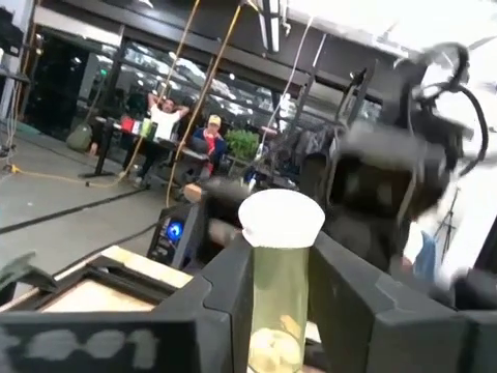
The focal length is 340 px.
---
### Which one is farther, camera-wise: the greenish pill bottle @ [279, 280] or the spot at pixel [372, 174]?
My answer is the spot at pixel [372, 174].

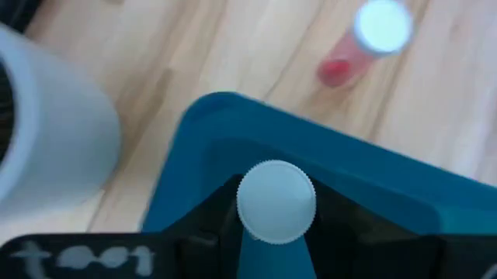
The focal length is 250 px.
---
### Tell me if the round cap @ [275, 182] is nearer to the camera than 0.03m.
no

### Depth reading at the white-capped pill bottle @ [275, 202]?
Estimated at 0.08m.

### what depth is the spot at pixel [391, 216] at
Its depth is about 0.17m.

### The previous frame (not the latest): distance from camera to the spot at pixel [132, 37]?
I'd say 5.05m.

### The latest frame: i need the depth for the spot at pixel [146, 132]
Approximately 0.17m.

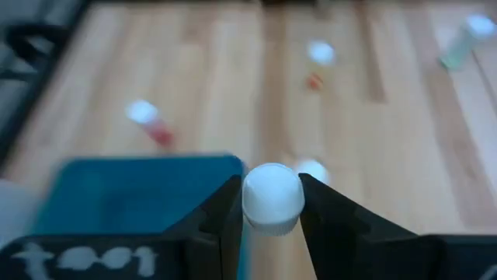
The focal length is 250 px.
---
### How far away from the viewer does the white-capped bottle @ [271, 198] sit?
Roughly 0.09m.

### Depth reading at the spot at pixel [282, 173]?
Looks like 0.10m.

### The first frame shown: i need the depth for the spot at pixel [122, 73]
About 5.09m from the camera.

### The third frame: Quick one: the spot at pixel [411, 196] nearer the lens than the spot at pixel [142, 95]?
yes

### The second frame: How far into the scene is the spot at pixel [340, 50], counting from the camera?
0.14m.

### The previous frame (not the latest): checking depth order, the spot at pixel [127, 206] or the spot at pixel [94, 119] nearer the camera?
The spot at pixel [94, 119], I think.

